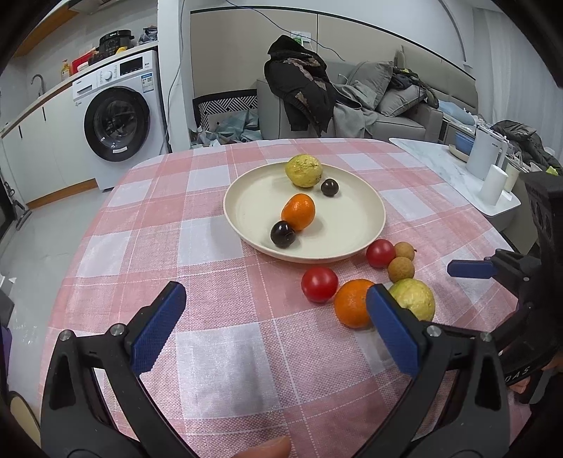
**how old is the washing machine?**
Can't tell its age from a photo.

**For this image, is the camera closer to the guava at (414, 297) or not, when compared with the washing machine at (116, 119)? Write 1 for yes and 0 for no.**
1

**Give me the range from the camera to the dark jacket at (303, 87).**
Approximately 1.125 m.

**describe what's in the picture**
Black and blue gripper arms reach over a pink checked tablecloth with a white bowl and round fruits, with a washing machine and a grey sofa behind.

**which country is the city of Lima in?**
Peru

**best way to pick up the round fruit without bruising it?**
Grip gently around its middle.

